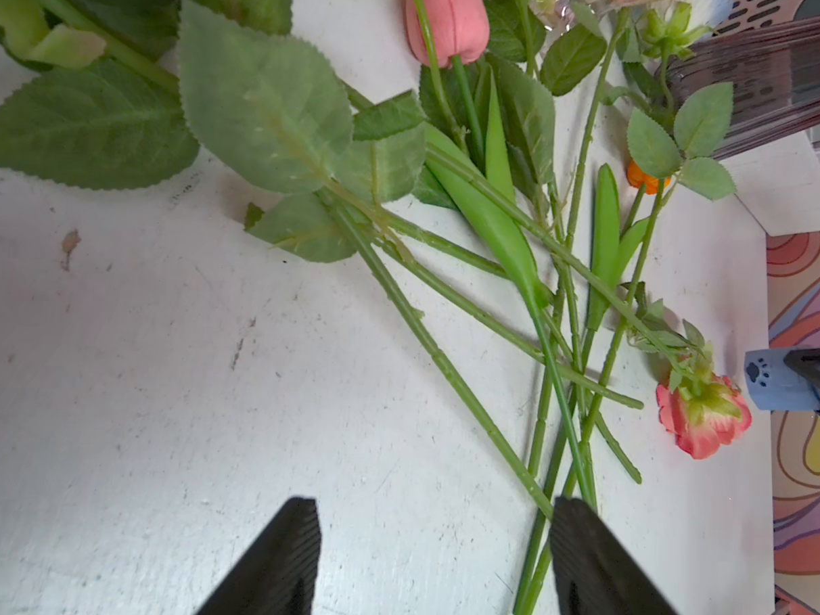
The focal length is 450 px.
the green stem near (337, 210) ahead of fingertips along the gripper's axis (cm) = 8
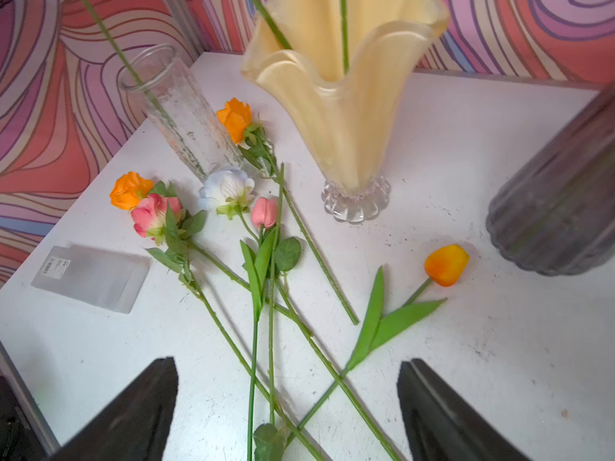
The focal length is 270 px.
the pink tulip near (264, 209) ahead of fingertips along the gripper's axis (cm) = 28
